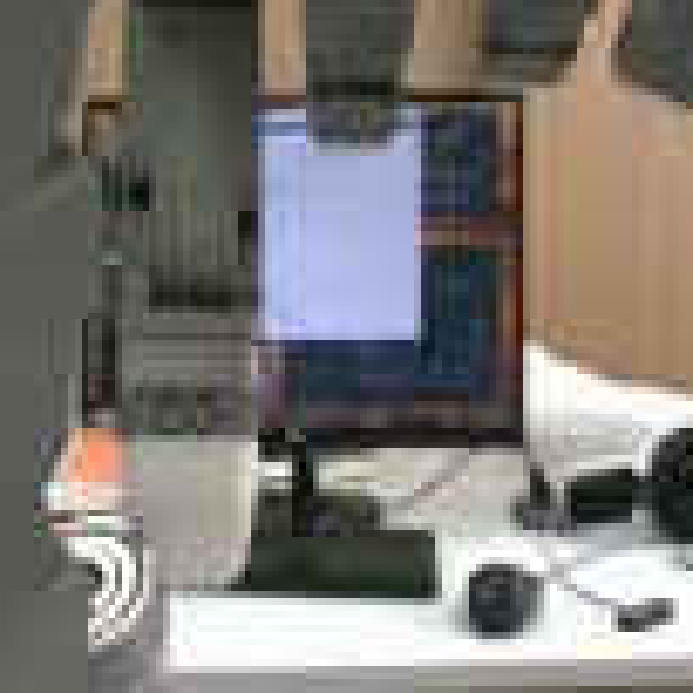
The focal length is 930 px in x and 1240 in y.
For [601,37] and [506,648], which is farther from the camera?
[601,37]

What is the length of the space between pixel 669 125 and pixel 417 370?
6.164 feet

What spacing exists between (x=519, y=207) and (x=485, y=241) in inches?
1.98

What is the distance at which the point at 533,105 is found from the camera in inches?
105.19

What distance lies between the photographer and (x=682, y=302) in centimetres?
273.2

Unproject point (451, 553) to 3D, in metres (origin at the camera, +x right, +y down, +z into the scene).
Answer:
(0.116, 0.174, 1.031)

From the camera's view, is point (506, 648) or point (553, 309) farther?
point (553, 309)

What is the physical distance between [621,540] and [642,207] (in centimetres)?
176.8

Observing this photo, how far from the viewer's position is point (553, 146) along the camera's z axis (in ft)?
8.796

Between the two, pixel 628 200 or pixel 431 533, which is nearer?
pixel 431 533

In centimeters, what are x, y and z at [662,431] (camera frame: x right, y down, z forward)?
(40.3, 8.3, 120.0)

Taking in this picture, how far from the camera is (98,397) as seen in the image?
1.123 metres

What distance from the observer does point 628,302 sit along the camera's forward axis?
106.71 inches

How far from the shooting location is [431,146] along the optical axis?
113.3 centimetres

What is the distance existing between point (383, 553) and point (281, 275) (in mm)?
303

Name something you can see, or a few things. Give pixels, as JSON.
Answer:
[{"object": "bearing", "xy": [112, 574]}]

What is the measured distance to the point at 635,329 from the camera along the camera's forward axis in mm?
2715

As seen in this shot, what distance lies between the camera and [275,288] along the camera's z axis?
1.128 m
